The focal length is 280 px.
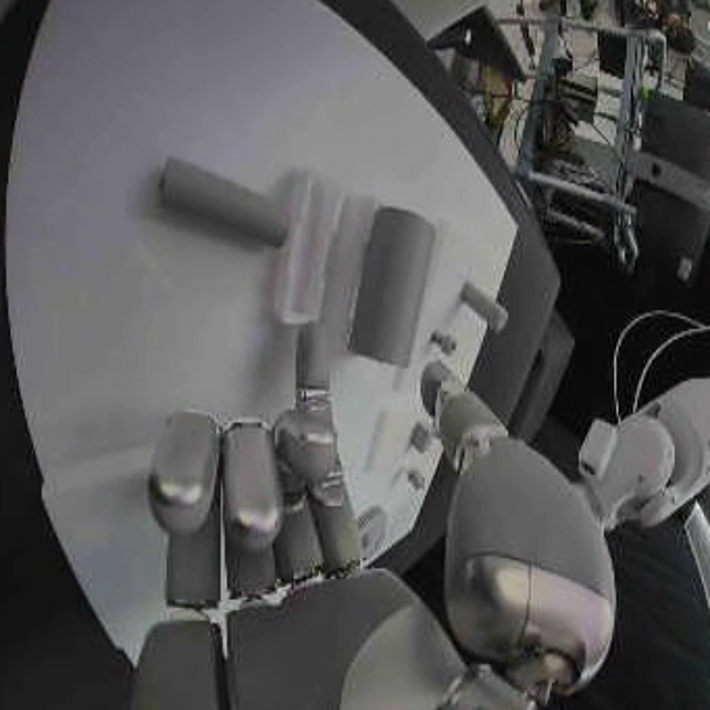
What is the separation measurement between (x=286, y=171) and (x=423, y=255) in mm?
72

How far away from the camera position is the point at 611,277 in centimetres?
185.7

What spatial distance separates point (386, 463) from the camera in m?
0.248

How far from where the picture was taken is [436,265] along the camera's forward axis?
193 mm

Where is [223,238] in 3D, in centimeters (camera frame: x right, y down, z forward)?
(-5.3, -3.9, 10.6)

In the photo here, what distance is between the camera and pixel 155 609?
0.399ft

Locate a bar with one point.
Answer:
[298,248]

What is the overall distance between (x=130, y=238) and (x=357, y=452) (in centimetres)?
18.2

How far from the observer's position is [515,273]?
1.045 ft

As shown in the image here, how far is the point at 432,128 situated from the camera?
15.5cm

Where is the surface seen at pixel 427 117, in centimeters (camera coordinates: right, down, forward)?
(4.3, -11.9, 15.1)

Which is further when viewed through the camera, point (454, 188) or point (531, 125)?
point (531, 125)

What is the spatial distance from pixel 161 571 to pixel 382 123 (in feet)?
0.779

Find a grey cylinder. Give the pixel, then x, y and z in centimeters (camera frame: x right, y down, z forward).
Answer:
(390, 286), at (1.7, -2.6, 13.2)

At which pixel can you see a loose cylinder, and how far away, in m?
(223, 203), 0.090 m

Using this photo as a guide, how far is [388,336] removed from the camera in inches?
5.40

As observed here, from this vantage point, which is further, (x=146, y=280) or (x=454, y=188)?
(x=454, y=188)

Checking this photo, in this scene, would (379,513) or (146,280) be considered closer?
(146,280)

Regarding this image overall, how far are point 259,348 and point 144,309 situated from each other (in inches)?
2.17

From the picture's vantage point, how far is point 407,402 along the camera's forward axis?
0.766ft
